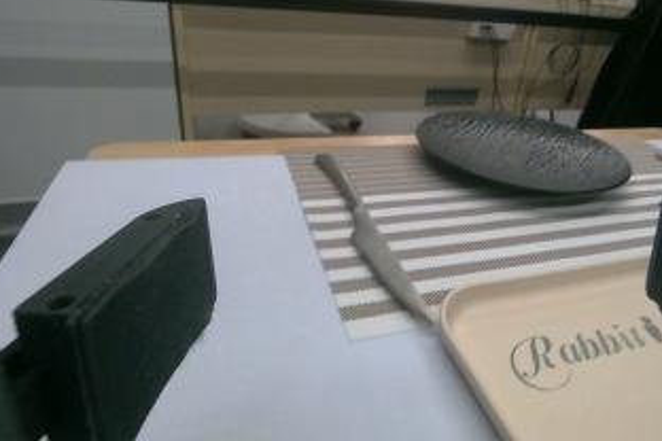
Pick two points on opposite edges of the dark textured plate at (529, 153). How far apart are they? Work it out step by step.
Physical span ≈ 20.1 cm
Edge pixels: (416, 133), (631, 172)
Span in the image = √((631 - 416)² + (172 - 133)²) = 219 px
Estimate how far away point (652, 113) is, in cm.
144.5
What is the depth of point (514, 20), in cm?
125.0
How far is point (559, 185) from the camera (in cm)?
39.9
